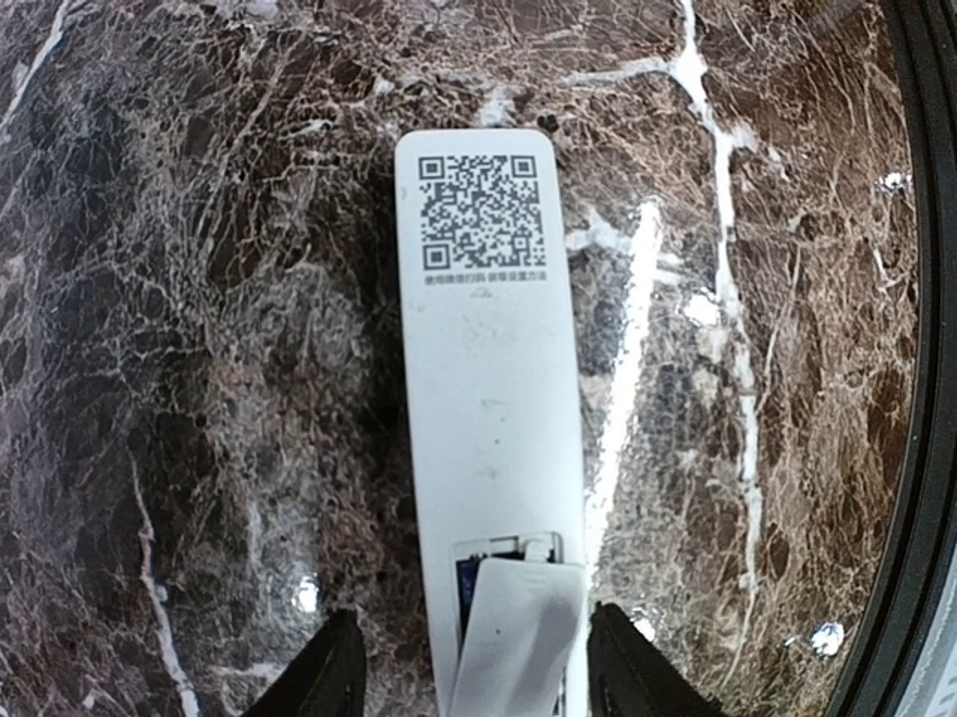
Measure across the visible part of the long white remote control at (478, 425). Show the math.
Actual size ≈ 3.4 cm
Edges: (411, 430), (579, 418)
Size in pixels = √((579 - 411)² + (430 - 418)²) = 168 px
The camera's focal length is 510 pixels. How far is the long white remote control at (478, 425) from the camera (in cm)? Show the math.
Distance = focal length × actual size / size in pixels = 510 × 3.4 / 168 = 10.3 cm
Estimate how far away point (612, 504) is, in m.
0.125
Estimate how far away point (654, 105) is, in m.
0.131
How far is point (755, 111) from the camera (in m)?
0.135
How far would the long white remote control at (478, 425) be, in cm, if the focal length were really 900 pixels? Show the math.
Distance = focal length × actual size / size in pixels = 900 × 3.4 / 168 = 18.2 cm
